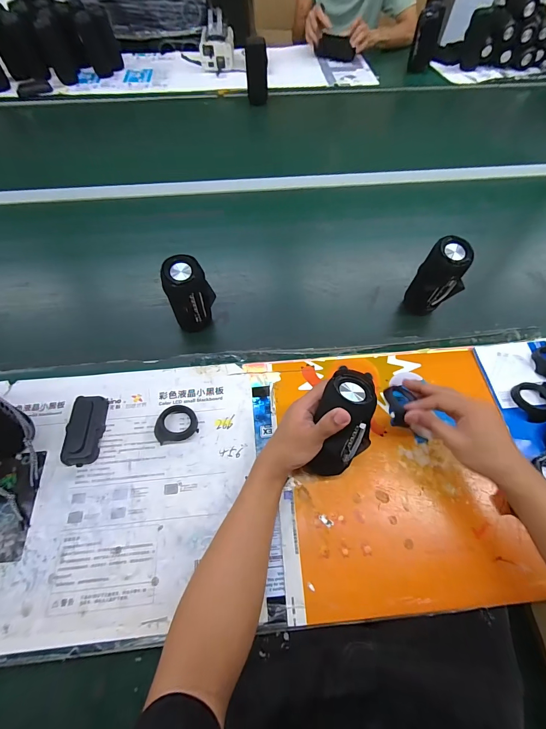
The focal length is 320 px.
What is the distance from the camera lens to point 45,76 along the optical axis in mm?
1171

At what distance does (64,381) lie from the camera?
575 mm

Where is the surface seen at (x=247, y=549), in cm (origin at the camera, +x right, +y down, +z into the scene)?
(-3.1, 21.8, 37.9)

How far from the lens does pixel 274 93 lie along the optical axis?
3.639ft

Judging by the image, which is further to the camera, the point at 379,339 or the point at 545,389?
the point at 379,339

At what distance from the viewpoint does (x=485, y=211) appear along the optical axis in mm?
832

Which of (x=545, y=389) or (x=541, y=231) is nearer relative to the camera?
(x=545, y=389)

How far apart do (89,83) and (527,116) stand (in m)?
1.57

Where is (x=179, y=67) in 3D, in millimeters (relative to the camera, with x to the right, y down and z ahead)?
(-347, -1105, 1197)

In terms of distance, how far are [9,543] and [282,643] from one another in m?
0.41

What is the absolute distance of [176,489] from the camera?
1.544 ft

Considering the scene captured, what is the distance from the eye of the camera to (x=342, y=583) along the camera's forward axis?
0.42 metres

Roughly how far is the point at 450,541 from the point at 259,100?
135.2cm

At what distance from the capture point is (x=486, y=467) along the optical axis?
400 millimetres

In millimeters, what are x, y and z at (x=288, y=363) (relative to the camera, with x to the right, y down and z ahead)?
(28, -2, 568)

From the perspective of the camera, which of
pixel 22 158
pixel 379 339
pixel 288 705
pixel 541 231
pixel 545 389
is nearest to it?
pixel 288 705

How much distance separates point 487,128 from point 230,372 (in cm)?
141.5

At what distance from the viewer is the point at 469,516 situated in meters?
0.45

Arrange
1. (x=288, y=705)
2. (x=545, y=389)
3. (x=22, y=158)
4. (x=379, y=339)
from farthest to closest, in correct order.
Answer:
(x=22, y=158) > (x=379, y=339) > (x=545, y=389) > (x=288, y=705)

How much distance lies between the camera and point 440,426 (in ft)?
1.42

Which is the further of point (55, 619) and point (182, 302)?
point (182, 302)

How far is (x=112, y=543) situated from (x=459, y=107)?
1714 millimetres

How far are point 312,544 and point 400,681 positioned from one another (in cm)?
18.7
